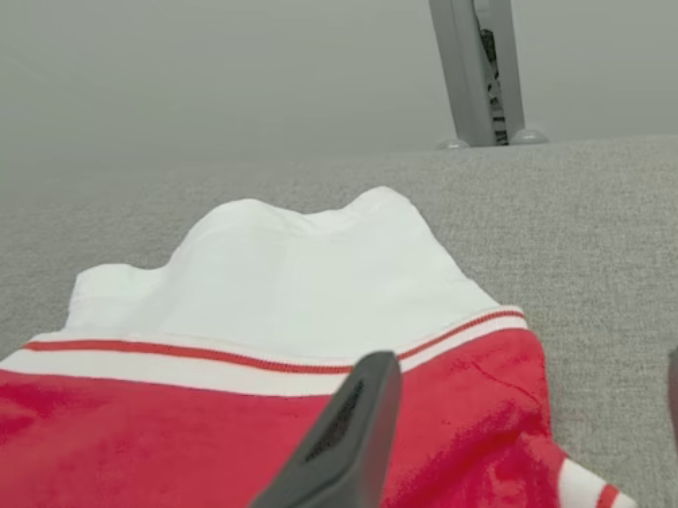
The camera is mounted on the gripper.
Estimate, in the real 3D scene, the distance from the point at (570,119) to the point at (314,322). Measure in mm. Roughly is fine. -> 456
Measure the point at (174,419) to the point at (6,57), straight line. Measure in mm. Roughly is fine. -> 622
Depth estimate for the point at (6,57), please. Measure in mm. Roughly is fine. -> 713
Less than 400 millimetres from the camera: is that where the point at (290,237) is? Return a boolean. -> True
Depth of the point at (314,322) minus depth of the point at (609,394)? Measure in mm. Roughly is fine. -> 57
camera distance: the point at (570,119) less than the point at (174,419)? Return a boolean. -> False
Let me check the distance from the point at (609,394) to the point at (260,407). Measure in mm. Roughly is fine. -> 94
